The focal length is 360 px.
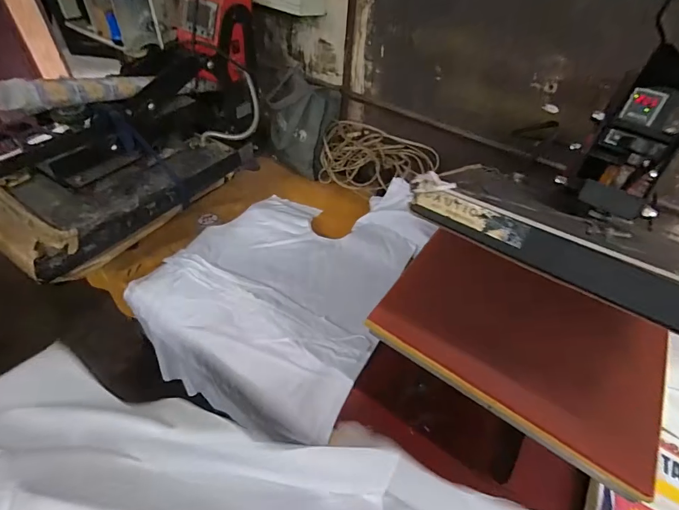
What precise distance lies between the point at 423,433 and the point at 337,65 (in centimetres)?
102.5

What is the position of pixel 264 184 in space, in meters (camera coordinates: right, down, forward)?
(-0.242, -0.226, 1.172)

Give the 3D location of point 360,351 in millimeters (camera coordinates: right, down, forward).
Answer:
(42, 196, 745)

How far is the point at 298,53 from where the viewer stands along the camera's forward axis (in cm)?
116.9

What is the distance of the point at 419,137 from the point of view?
3.660 feet

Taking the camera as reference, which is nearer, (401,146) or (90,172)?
(90,172)

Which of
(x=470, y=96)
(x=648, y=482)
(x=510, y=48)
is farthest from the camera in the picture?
(x=470, y=96)

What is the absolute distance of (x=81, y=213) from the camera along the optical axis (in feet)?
2.488

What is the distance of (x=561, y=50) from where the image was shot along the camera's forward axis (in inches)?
31.32

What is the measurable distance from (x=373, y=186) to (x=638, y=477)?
89.5 centimetres

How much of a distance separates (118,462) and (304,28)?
115.8 cm

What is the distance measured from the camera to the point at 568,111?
837 mm

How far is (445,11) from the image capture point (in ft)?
2.910

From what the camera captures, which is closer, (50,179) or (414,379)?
(414,379)

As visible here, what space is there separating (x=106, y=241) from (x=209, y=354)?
0.319 metres

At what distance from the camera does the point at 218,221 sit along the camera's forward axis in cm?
100.8

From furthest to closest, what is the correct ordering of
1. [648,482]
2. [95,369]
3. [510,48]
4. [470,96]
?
[95,369] → [470,96] → [510,48] → [648,482]

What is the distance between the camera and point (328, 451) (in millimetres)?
420

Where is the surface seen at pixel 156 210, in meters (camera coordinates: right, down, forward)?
(-0.415, -0.101, 0.823)

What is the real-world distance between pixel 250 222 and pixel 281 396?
1.580 feet

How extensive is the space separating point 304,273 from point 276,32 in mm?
808

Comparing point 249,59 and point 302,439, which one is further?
point 249,59

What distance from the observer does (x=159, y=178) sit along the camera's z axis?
86.2 centimetres
